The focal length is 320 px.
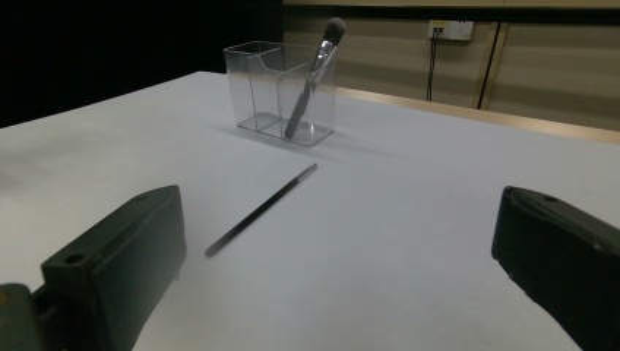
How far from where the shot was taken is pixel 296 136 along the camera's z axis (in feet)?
1.227

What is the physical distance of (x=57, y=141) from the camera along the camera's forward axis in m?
0.418

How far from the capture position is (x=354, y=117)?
441 millimetres

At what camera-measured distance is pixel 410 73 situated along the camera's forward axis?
152.0 cm

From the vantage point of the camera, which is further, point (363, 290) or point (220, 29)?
point (220, 29)

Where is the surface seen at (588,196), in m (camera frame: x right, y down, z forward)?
(0.242, 0.019, 0.274)

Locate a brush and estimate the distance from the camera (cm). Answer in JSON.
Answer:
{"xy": [313, 69], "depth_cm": 35.5}

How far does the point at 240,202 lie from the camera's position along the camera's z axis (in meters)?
0.287

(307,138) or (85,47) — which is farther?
(85,47)

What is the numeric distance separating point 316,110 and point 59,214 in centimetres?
26.7

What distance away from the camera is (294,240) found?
24.3 centimetres

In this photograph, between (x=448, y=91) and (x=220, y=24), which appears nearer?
(x=220, y=24)

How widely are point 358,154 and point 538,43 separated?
1.309 metres

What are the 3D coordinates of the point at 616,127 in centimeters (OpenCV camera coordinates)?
(119.3, -18.2, 122.9)

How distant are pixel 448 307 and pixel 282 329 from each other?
0.326 ft

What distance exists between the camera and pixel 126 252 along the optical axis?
0.062 m

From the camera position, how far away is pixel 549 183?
0.292 meters

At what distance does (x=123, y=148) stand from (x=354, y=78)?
145.2cm
